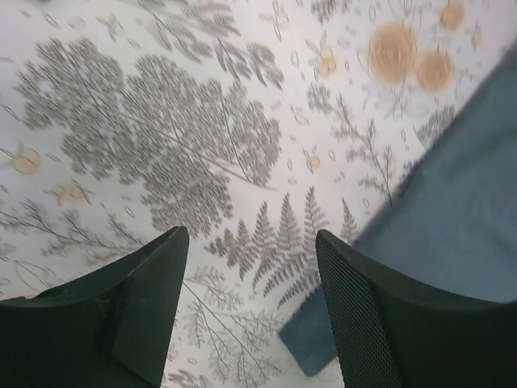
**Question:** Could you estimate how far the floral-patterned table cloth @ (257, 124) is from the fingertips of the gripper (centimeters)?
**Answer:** ~8.8 cm

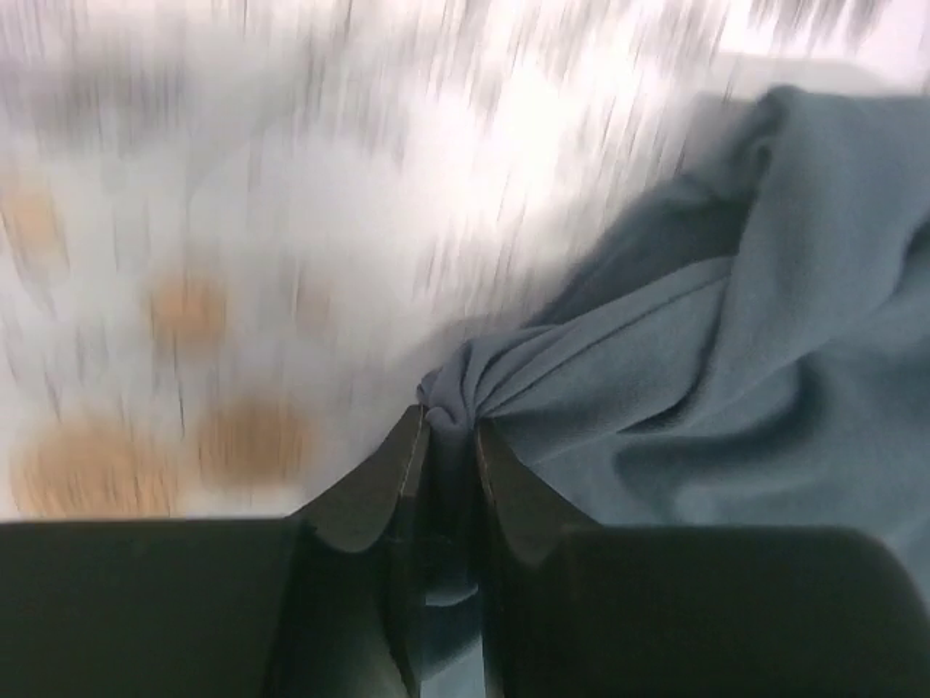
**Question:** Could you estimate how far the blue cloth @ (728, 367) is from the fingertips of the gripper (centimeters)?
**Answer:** ~7.0 cm

